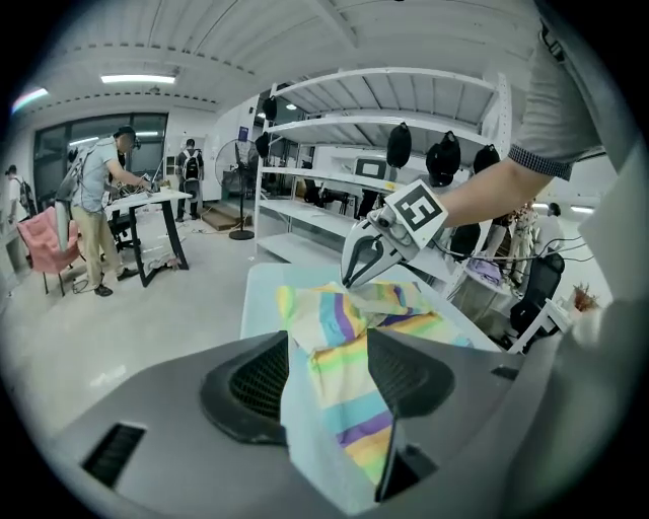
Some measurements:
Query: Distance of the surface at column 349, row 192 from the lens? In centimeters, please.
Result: 230.9 centimeters.
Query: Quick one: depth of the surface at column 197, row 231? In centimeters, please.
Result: 208.7 centimeters.
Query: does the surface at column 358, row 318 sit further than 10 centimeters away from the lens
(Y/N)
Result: Y.
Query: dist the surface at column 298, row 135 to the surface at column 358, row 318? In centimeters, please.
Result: 176.9 centimeters.
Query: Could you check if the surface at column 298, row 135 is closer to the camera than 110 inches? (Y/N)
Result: Y.
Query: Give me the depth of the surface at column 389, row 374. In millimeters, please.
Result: 68 millimeters.
